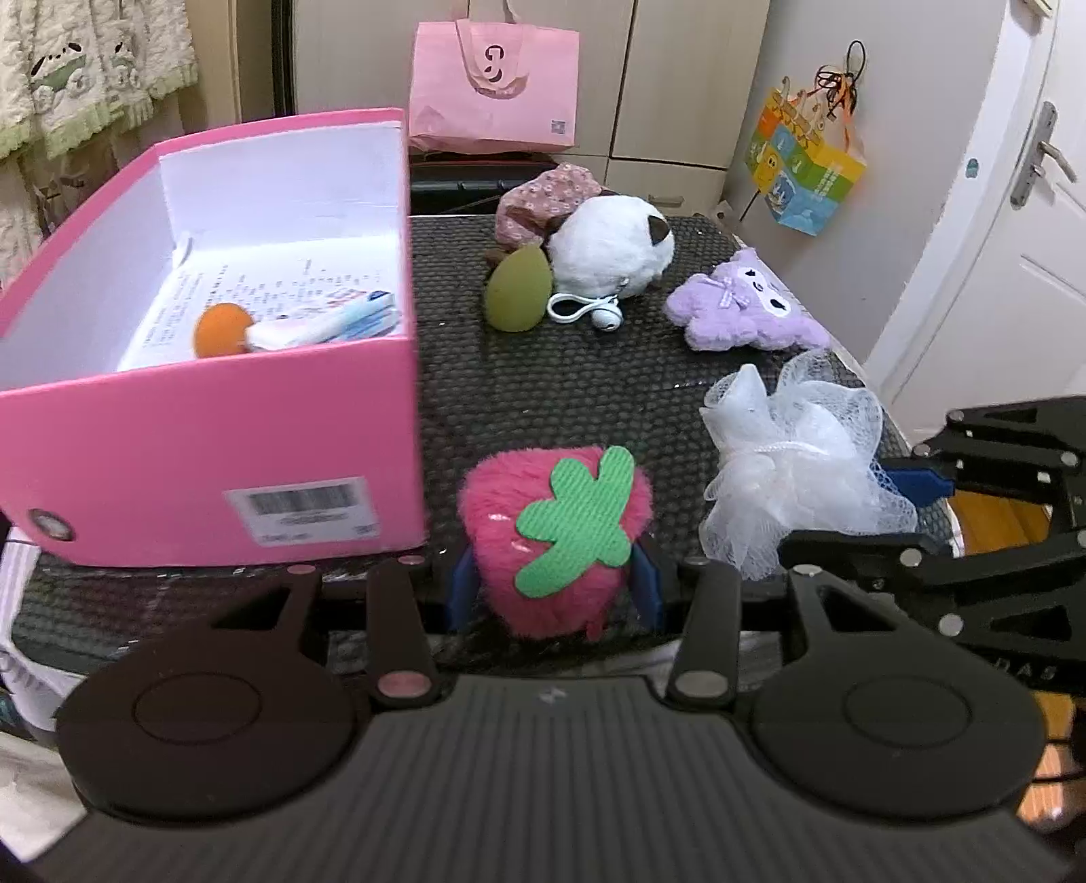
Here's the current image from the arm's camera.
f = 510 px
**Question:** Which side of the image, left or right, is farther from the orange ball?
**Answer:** Right.

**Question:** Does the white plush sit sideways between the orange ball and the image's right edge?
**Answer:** Yes.

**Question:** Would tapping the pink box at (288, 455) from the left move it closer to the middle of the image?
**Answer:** Yes.

